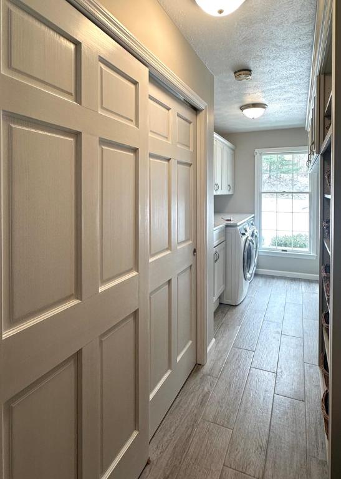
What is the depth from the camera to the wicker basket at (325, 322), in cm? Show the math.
Edge pixels: (327, 311), (326, 330)
True size across the view ≈ 12.6 cm
Size in pixels = √((327 − 326)² + (330 − 311)²) = 19 px
Focal length ≈ 300 px
Depth = focal length × true size / size in pixels = 300 × 12.6 / 19 = 198.9 cm
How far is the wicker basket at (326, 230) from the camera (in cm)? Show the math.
Edge pixels: (327, 219), (327, 238)
True size across the view ≈ 13.5 cm
Size in pixels = 238 − 219 = 19 px
Depth = focal length × true size / size in pixels = 300 × 13.5 / 19 = 213.2 cm
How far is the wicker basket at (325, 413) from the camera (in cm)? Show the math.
Edge pixels: (326, 389), (326, 437)
True size across the view ≈ 27.7 cm
Size in pixels = 437 − 389 = 48 px
Depth = focal length × true size / size in pixels = 300 × 27.7 / 48 = 173.1 cm
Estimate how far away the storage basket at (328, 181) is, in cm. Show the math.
Edge pixels: (327, 170), (327, 190)
True size across the view ≈ 13.7 cm
Size in pixels = 190 − 170 = 20 px
Depth = focal length × true size / size in pixels = 300 × 13.7 / 20 = 205.5 cm
